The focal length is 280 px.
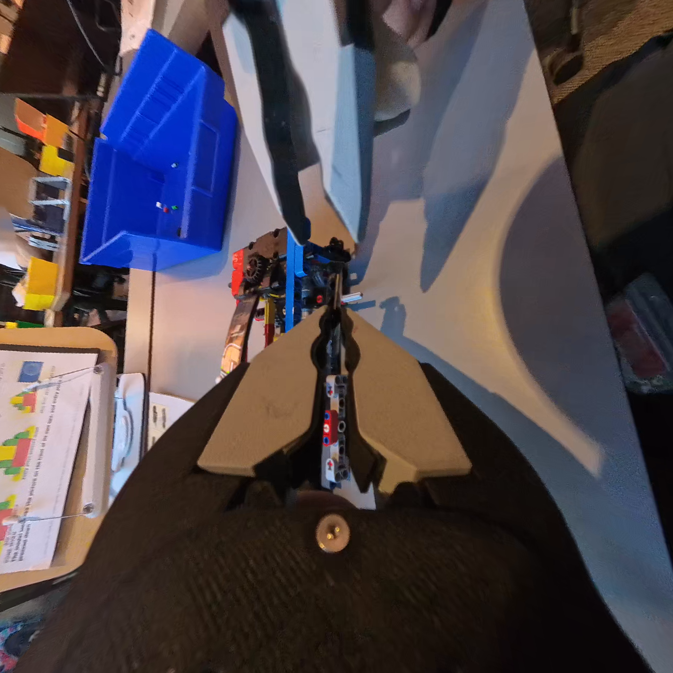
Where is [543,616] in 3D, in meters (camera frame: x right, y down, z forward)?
(0.030, 0.041, 0.041)

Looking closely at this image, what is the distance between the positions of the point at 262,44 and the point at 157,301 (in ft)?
1.580

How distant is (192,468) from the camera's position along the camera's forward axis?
6.4 cm

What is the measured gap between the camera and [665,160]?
7.22 inches

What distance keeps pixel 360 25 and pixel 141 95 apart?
43.8 centimetres

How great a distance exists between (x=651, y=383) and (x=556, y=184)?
0.155 m

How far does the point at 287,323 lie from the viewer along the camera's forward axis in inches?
7.31

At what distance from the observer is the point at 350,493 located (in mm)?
198

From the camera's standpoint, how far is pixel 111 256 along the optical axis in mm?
398

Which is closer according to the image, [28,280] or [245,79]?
[245,79]

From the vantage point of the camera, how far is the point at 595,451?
119mm

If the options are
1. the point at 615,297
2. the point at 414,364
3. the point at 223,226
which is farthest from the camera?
the point at 223,226

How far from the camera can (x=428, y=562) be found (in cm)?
4.6

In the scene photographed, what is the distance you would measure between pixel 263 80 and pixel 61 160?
240.1 cm

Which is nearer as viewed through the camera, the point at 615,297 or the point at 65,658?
the point at 65,658

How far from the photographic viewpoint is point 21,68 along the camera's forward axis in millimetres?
587

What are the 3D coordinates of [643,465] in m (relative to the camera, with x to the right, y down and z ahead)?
(0.120, 0.050, 0.110)

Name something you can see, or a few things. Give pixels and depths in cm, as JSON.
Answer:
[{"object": "car model", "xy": [291, 284], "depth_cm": 18.7}, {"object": "open box", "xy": [160, 164], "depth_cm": 50.3}]
